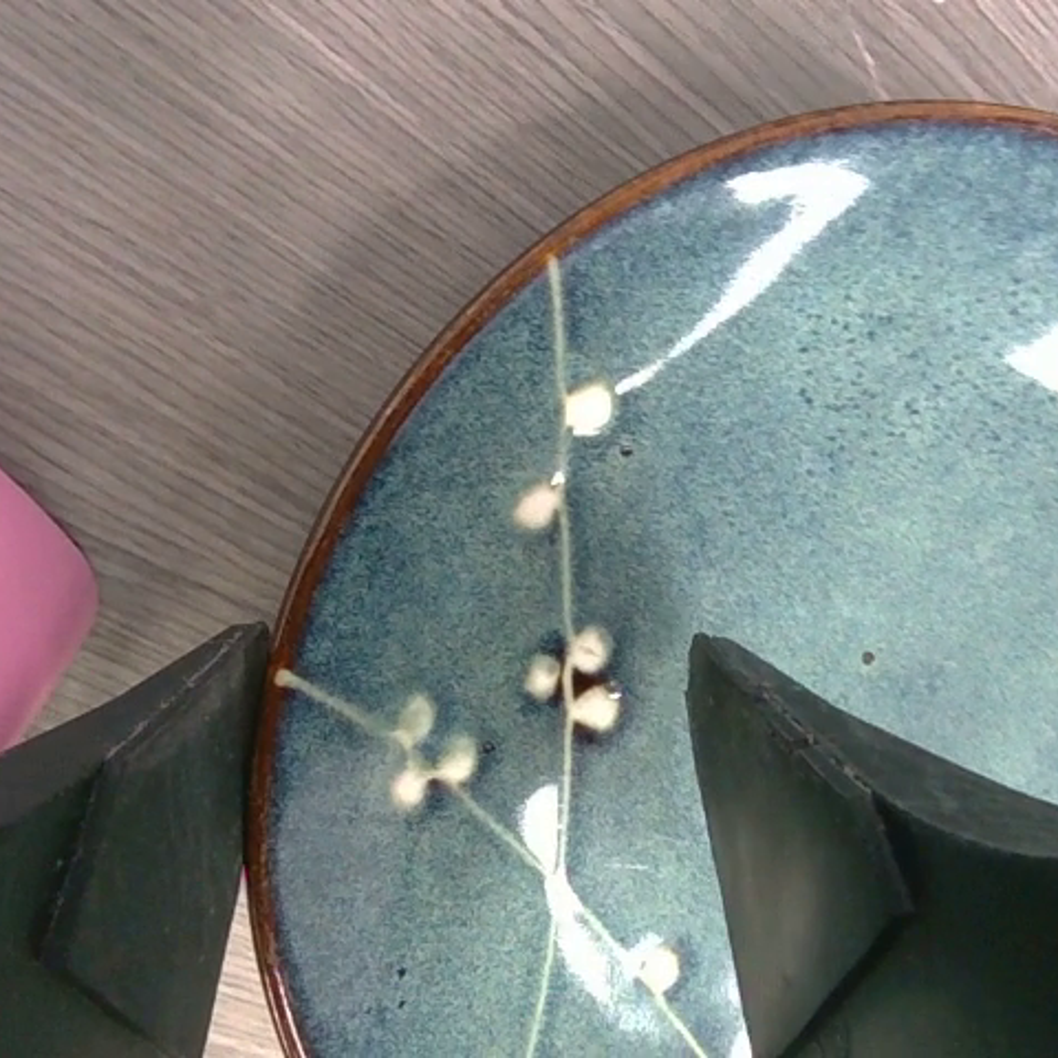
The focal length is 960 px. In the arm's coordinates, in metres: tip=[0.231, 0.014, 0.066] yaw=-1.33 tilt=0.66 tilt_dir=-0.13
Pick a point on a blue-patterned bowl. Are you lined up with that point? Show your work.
Blue-patterned bowl: pixel (959, 430)
Where the gripper would land if lowered straight down: (475, 648)
Gap right in the image ≈ 0.081 m
Gap up in the image ≈ 0.032 m
Image right, in the arm's axes = (cos(yaw), sin(yaw)) = (cos(-1.33), sin(-1.33)) = (0.238, -0.971)
Image up, in the arm's axes = (-sin(yaw), cos(yaw)) = (0.971, 0.238)
Move = gap right * image right + gap up * image up = 0.081 * (0.238, -0.971) + 0.032 * (0.971, 0.238) = (0.050, -0.071) m
Target = tip + move = (0.231, 0.014) + (0.050, -0.071) = (0.281, -0.057) m
Distance to move = sqrt(0.050^2 + (-0.071)^2) = 0.087 m
Lined up (within 0.02 m)? 0.087 >= 0.02, so no
